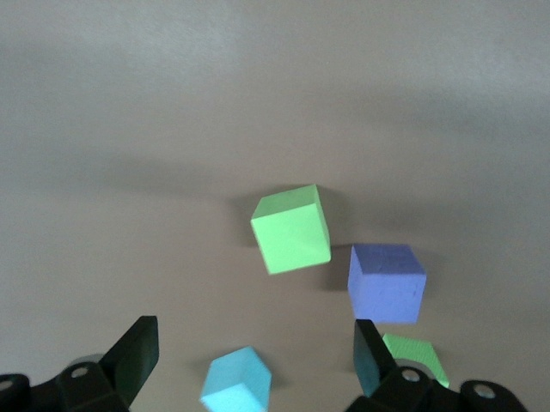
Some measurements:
Pulling a string tight with the green block @ <289, 225> as the anchor and the purple block @ <387, 281> as the far end, which way does it stretch in the image, left or right?
=> right
In this frame rotated by 180 degrees, is the purple block @ <387, 281> to the right or left of the green block @ <289, 225>?
=> left
